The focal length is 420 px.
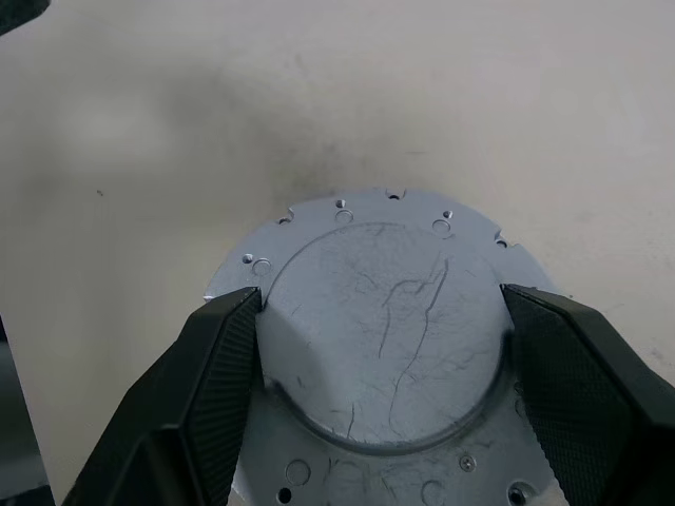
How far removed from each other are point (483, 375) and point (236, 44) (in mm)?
209

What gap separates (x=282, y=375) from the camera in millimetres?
89

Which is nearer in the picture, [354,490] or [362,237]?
[354,490]

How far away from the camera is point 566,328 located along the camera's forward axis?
0.238 feet

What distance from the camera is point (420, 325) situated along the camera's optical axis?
0.093 meters

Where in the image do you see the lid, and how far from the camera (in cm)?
[385, 336], 9.2 cm

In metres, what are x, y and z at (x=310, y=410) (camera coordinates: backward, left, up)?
(-0.085, 0.005, -0.032)

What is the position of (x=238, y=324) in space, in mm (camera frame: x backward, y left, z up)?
(-83, 19, -14)

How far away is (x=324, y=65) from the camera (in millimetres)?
207

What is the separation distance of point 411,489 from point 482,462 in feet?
0.049

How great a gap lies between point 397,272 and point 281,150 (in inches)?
4.01

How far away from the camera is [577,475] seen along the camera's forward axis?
6.8 cm

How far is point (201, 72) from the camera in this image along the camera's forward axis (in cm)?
21.1

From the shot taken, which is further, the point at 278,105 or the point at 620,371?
the point at 278,105

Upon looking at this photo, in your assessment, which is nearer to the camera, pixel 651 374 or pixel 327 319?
pixel 651 374

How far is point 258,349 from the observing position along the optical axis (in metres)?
0.093

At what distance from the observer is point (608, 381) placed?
0.203 ft

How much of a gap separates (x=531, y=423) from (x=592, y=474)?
0.065 ft
